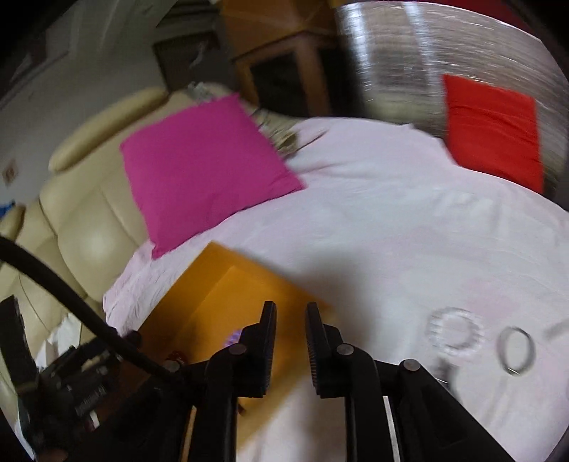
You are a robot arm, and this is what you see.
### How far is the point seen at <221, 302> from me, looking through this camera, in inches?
Roughly 11.5 inches from the viewpoint.

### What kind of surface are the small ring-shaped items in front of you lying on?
A white bed sheet

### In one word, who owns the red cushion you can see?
Unknown

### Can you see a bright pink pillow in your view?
Yes, there is one

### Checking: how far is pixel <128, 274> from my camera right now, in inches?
It's about 17.0 inches away.

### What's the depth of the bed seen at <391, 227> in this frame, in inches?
It's about 12.6 inches away.

